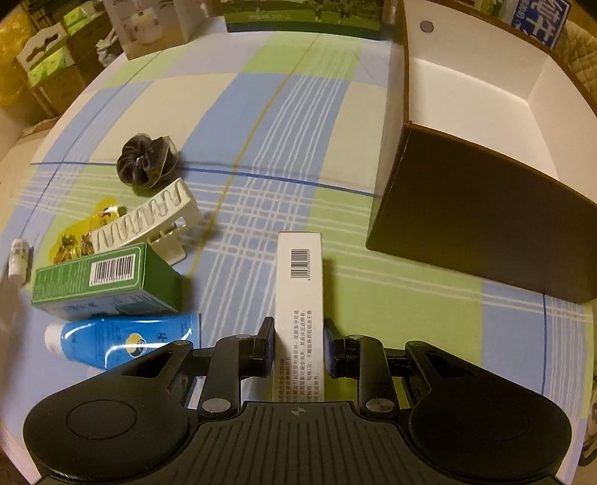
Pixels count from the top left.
From the viewpoint of this photo, the surface at column 260, row 40 is 347 millimeters away.
Along the camera's viewing axis, the surface at column 170, row 218 is 172 millimeters out.
The actual distance between the surface at column 294, row 318 and the surface at column 286, row 351 is close to 16 millimeters.
The estimated depth of the surface at column 294, row 318 from the camera is 131 millimeters.
In this photo, of the surface at column 124, row 252 and the surface at column 255, row 181, the more distant one is the surface at column 255, row 181.
The picture puts the surface at column 293, row 134 at a depth of 251 millimeters.
The surface at column 286, row 351 is at a depth of 125 millimeters.
Taking depth into account, the surface at column 293, row 134 and the surface at column 255, row 181 are 66 millimeters apart.
